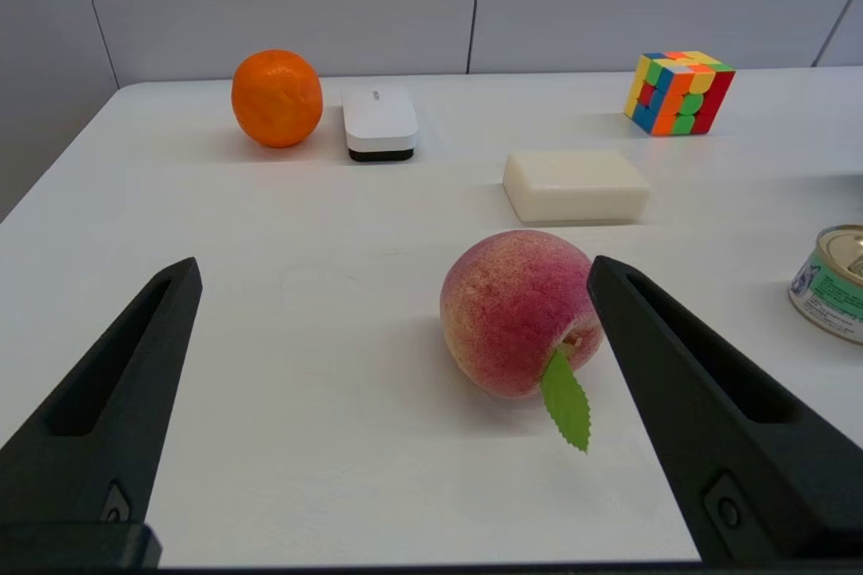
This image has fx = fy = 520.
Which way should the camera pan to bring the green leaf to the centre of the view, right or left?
right
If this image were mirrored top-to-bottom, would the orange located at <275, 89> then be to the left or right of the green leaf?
left
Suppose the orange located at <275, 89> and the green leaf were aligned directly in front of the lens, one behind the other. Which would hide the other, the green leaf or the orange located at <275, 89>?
the green leaf
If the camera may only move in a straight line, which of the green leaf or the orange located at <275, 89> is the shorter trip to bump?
the green leaf
